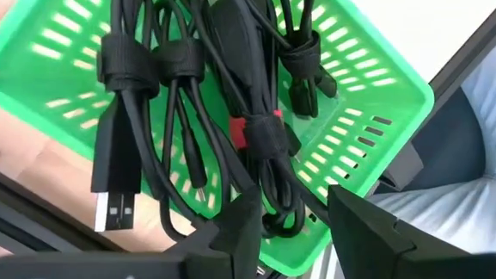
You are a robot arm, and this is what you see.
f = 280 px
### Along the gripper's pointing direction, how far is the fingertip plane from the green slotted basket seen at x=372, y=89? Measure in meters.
About 0.065 m.

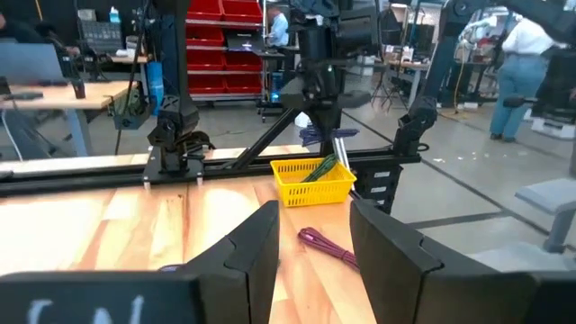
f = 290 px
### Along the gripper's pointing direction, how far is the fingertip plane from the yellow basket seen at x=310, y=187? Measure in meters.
About 0.413 m.

